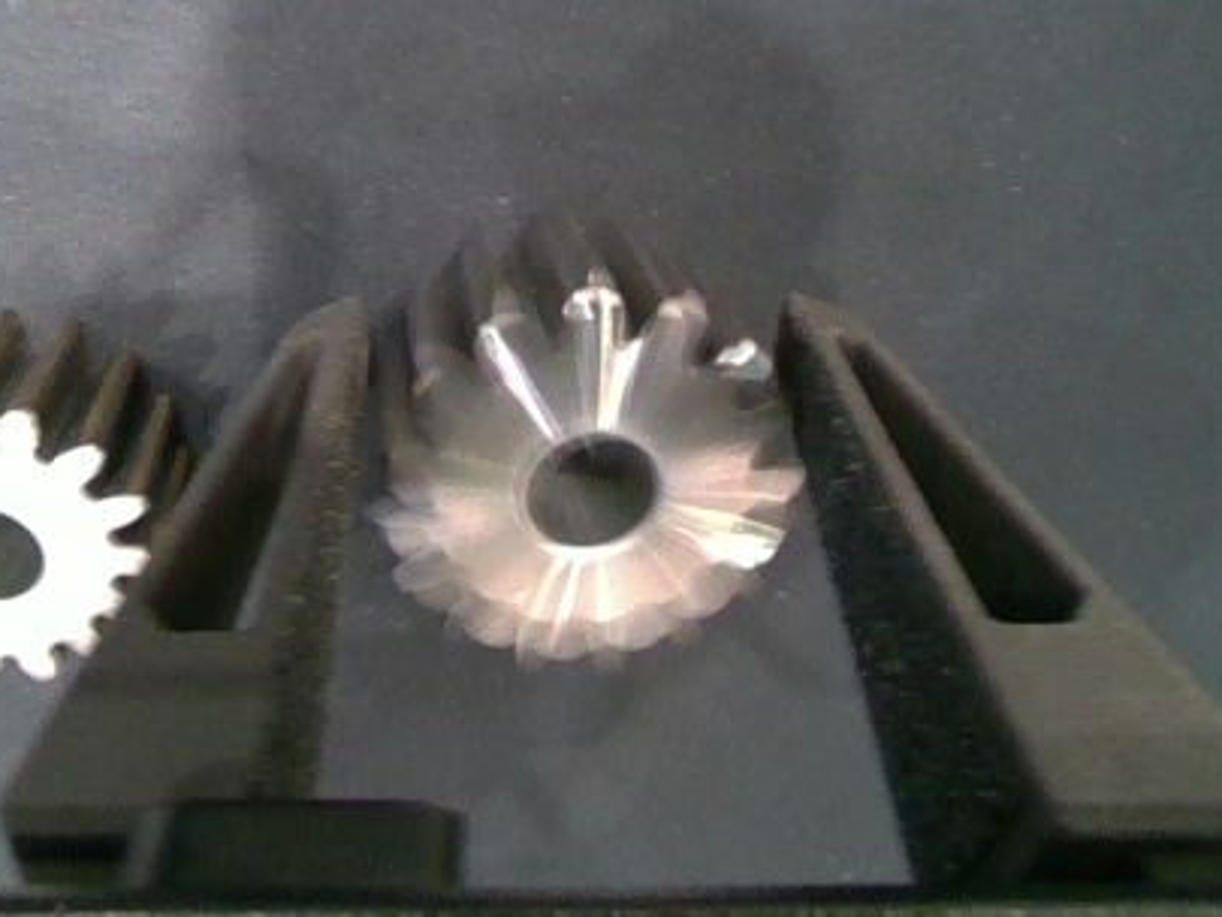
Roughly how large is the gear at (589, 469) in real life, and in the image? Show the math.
Physical span ≈ 4.5 cm
Edges: (415, 420), (787, 526)
Span in pixels = √((787 − 415)² + (526 − 420)²) = 387 px
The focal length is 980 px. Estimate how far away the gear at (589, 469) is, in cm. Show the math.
Depth = focal length × physical span / span in pixels = 980 × 4.5 / 387 = 11.4 cm
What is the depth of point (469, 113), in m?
0.12
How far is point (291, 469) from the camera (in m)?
0.10
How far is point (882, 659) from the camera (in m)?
0.09
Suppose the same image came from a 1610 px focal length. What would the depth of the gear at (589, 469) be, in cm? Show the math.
Depth = focal length × physical span / span in pixels = 1610 × 4.5 / 387 = 18.7 cm
